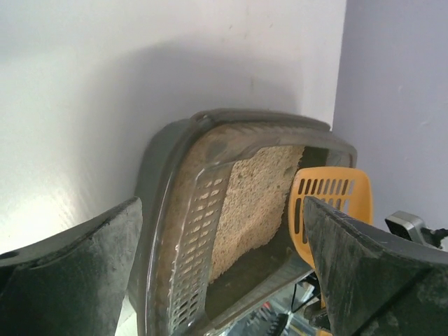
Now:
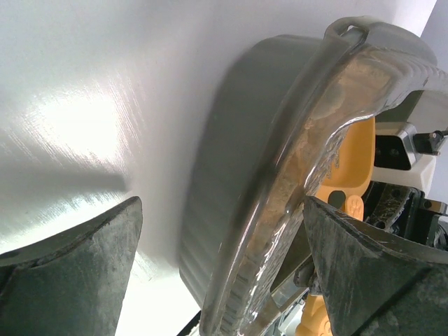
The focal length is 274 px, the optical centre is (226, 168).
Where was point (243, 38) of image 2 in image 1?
[155, 123]
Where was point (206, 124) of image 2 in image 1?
[135, 181]
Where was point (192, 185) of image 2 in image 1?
hidden
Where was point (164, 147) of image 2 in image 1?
[103, 198]
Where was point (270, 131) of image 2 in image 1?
[159, 179]
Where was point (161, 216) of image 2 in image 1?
hidden
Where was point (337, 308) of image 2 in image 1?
on the gripper
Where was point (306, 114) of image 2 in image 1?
[178, 167]
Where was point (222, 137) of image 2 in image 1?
[143, 188]
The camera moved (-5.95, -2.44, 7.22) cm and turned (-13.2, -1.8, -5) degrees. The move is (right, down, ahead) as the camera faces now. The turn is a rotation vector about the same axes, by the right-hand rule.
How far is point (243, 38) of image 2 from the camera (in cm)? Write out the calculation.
In image 1: (155, 123)
Lens distortion: small
Without the rotation = (155, 123) rotated by (13.2, 1.8, 5) degrees = (167, 49)
Shift in x = 167 - 243 = -76 px
Pixels from centre = 167 - 226 = -59 px
Depth = (focal length * move right - pixels from centre * move ahead) / shift = (274 * (-5.95) - (-59) * 7.22) / (-76) = (-1630.3 - (-425.98)) / (-76) = -1204.32 / (-76) = 15.8 cm
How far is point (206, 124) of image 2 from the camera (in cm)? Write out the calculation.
In image 1: (135, 181)
Lens distortion: small
Without the rotation = (135, 181) rotated by (13.2, 1.8, 5) degrees = (145, 110)
Shift in x = 145 - 206 = -61 px
Pixels from centre = 145 - 226 = -81 px
Depth = (focal length * move right - pixels from centre * move ahead) / shift = (274 * (-5.95) - (-81) * 7.22) / (-61) = (-1630.3 - (-584.82)) / (-61) = -1045.48 / (-61) = 17.1 cm
